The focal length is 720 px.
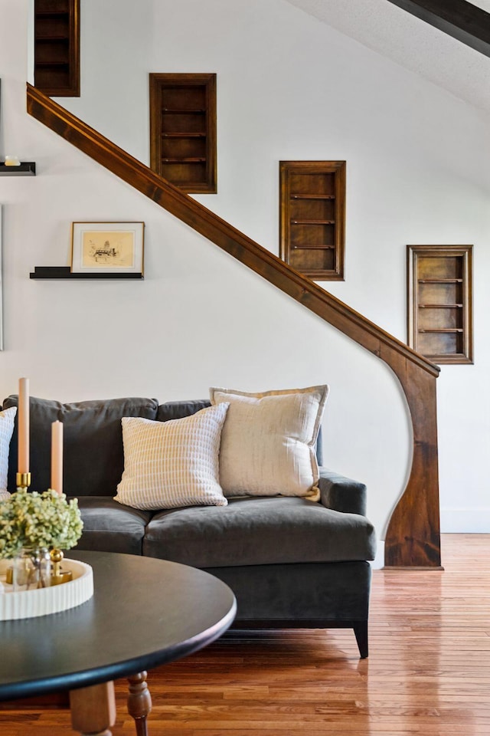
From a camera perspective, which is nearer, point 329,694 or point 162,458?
point 329,694

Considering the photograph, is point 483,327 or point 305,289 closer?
point 305,289

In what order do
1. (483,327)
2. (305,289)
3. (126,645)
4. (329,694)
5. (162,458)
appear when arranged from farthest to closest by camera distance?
1. (483,327)
2. (305,289)
3. (162,458)
4. (329,694)
5. (126,645)

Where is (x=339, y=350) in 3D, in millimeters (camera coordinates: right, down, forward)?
(486, -89, 3711)

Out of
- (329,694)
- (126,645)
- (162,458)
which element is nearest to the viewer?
(126,645)

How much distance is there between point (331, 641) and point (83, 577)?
144 centimetres

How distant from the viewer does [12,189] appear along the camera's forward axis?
12.2 feet

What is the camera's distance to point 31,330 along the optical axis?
3.70m

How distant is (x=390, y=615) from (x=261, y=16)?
14.0 feet

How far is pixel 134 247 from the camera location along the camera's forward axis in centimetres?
372

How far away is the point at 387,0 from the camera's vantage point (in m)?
4.49

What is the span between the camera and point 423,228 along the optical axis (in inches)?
203

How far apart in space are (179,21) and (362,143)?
1598 mm

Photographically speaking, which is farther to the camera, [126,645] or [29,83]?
[29,83]

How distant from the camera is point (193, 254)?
3.74 m

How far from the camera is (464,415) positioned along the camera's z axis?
502 centimetres

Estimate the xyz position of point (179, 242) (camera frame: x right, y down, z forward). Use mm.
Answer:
(-339, -648, 3738)

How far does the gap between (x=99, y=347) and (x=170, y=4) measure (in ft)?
9.75

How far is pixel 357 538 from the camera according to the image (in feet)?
8.05

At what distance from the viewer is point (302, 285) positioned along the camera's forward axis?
370 cm

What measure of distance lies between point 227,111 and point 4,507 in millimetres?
4429

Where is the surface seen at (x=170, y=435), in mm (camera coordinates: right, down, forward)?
(-302, 271, 2916)

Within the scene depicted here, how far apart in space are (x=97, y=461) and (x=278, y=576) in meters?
1.05
